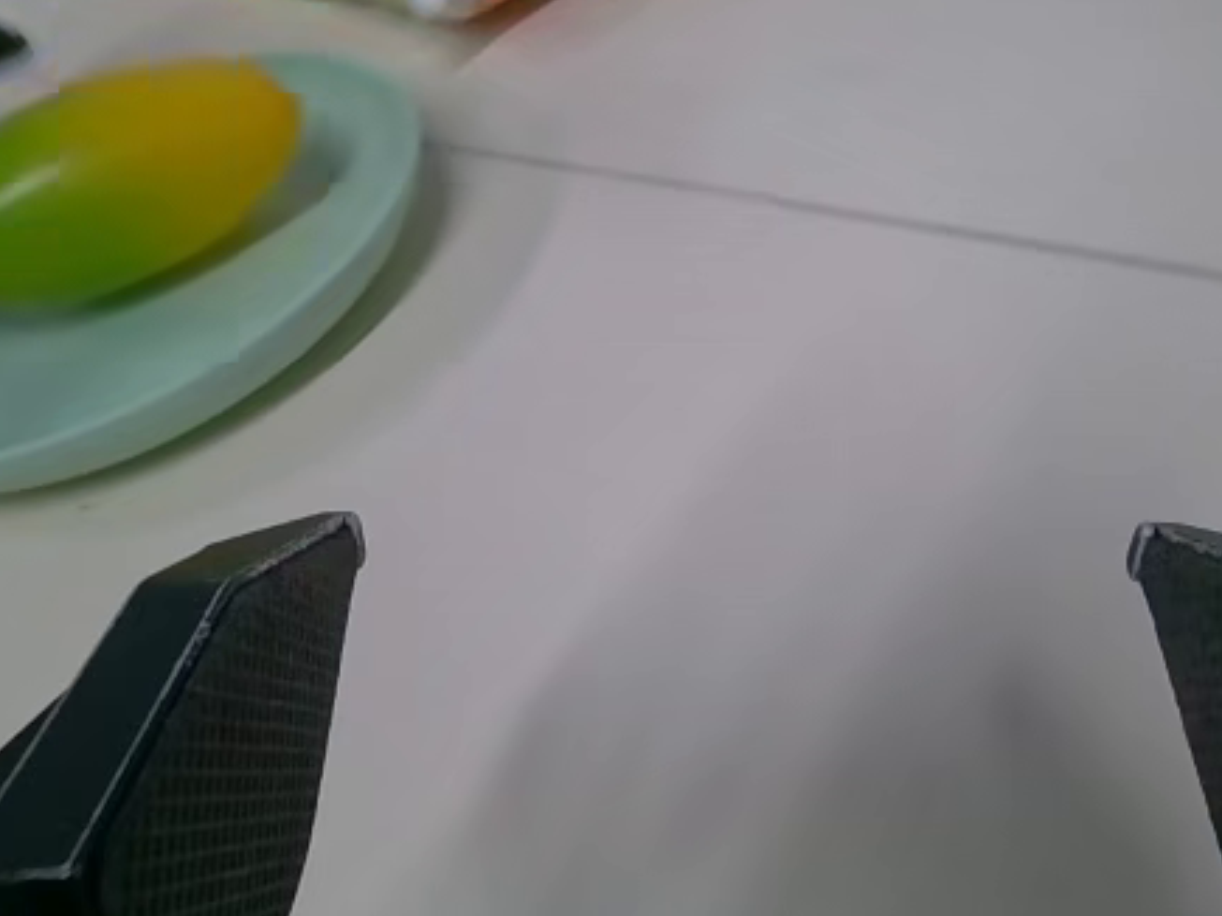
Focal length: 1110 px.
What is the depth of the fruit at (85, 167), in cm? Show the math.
True size ≈ 4.9 cm
Opposite edges: (54, 96), (137, 284)
Size in pixels = √((137 - 54)² + (284 - 96)²) = 206 px
Distance = focal length · true size / size in pixels = 1110 · 4.9 / 206 = 26.4 cm
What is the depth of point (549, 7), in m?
0.38
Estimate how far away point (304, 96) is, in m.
0.34
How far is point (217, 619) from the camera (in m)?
0.07
